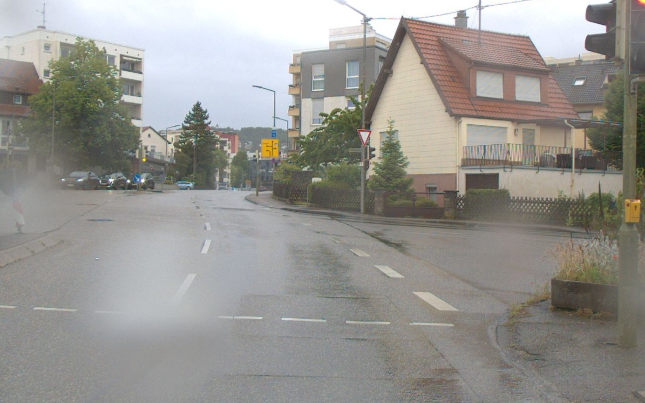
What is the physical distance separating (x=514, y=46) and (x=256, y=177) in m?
29.3

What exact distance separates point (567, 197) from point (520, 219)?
187 cm

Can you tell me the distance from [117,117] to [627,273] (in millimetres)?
71746

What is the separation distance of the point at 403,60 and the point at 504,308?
96.5ft

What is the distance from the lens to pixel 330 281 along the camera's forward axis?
11381mm

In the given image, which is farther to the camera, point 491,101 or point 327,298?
point 491,101

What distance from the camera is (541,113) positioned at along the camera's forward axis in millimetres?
36320

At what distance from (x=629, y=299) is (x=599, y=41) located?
2248 mm

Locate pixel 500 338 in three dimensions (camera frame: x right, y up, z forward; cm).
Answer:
(176, -129, 748)

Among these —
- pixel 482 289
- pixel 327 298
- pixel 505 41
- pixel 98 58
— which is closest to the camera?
pixel 327 298

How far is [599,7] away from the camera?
686 centimetres

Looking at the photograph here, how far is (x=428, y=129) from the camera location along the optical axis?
35.8m

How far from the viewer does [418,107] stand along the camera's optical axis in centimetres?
3644

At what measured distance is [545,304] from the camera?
8.90 meters

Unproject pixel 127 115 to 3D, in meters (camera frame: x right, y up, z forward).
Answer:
(-19.88, 8.34, 76.58)

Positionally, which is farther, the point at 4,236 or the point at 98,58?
the point at 98,58

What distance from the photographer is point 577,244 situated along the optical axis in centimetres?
903

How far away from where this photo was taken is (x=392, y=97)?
38374 mm

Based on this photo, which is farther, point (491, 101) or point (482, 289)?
point (491, 101)

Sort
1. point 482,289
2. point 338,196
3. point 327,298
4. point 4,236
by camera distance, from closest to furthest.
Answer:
point 327,298 < point 482,289 < point 4,236 < point 338,196

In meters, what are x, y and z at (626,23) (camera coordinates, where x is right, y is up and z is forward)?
(2.80, 1.56, 6.88)

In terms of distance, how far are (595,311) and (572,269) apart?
811mm

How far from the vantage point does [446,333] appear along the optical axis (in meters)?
7.75
